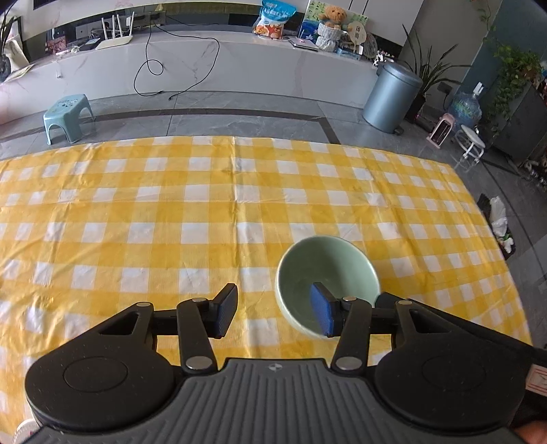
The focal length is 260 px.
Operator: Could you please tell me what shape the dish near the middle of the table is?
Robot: It has a rounded, oval shape.
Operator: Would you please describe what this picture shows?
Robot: A black gripper is reaching over a table with a yellow and white checked cloth and a pale green bowl on it, with a small stool, a grey bin and plants in the background.
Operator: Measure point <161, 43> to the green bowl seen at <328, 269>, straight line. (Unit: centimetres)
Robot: 126.4 centimeters
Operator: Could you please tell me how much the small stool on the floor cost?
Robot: Sorry, the photo can't show that.
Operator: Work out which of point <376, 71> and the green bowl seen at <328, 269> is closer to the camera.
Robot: The green bowl seen at <328, 269>
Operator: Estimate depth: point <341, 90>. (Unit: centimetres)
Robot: 128.4 centimeters
